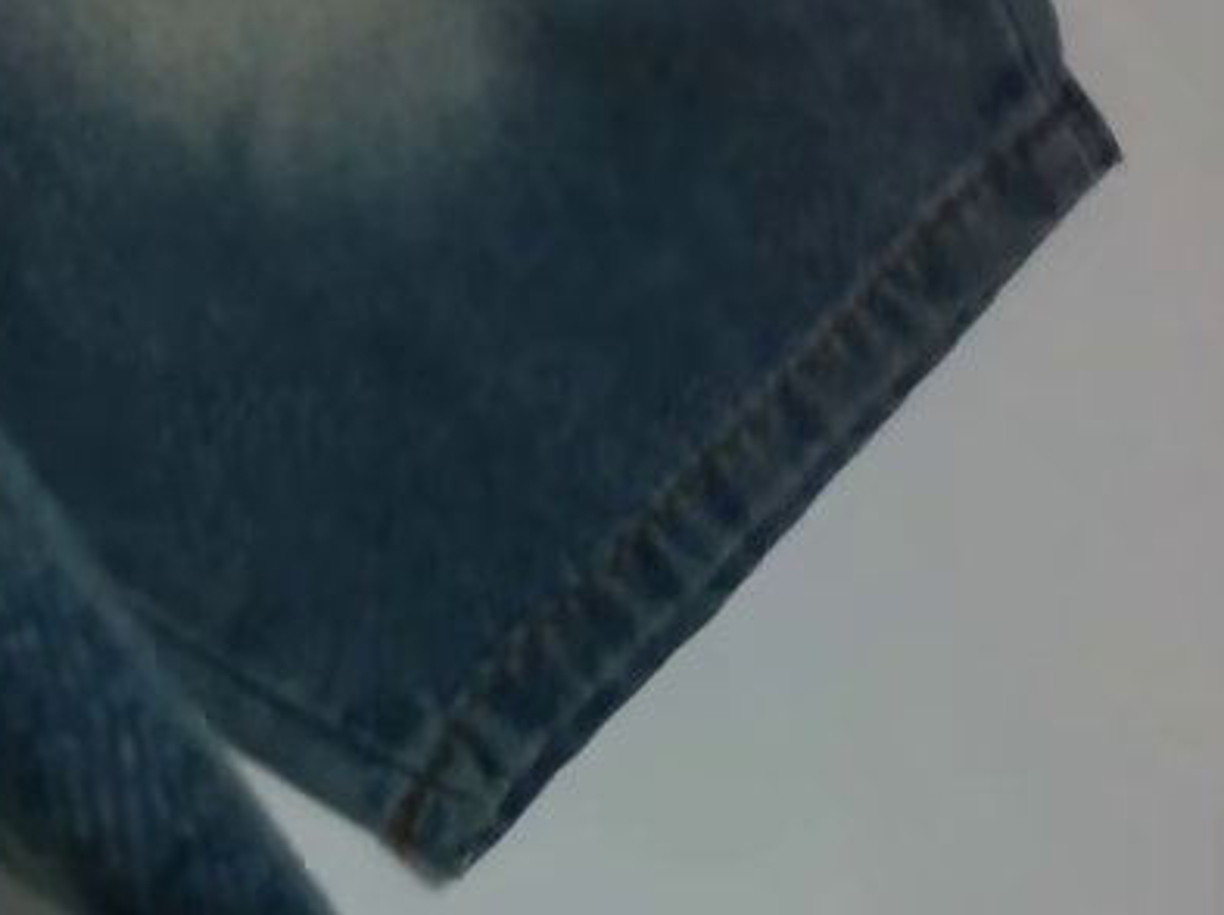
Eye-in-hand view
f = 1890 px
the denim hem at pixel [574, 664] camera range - 33.6 centimetres
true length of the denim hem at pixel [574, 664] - 18.3 centimetres
